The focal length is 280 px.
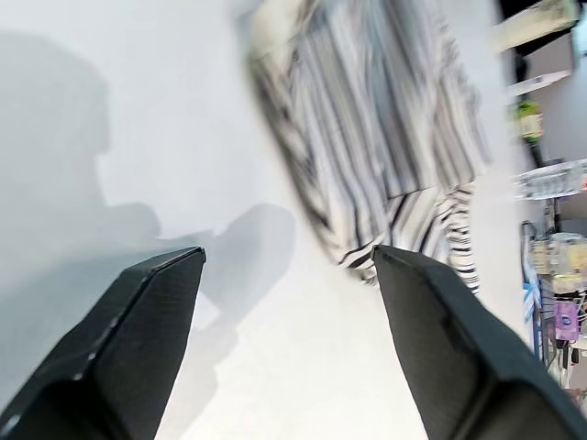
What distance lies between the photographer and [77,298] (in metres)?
0.08

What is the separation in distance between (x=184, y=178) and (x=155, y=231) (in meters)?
0.02

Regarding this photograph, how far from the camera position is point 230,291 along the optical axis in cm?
11.6

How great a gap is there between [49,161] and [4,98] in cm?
2.0

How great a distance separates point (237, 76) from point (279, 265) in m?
0.09

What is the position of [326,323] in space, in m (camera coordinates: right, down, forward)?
(0.018, 0.047, 0.150)

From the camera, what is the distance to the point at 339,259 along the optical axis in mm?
157

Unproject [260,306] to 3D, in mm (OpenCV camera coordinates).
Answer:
(-14, 32, 125)

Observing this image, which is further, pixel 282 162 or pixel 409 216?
pixel 409 216

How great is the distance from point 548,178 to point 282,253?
73.1 centimetres

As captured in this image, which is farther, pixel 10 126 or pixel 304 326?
pixel 304 326

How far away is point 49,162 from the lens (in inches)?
3.18

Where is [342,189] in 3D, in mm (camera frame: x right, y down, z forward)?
(27, -25, 150)

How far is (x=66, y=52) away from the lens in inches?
3.35

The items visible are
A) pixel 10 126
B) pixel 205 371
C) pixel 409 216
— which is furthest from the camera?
pixel 409 216

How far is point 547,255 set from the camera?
0.61 metres

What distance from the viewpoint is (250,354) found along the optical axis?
0.392 ft

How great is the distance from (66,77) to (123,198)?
4.0 cm

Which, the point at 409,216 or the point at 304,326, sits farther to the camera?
the point at 409,216

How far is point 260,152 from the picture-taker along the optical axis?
0.429 feet

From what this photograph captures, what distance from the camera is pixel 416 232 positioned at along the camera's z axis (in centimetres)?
20.3

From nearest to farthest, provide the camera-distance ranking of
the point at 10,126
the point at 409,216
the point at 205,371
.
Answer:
1. the point at 10,126
2. the point at 205,371
3. the point at 409,216
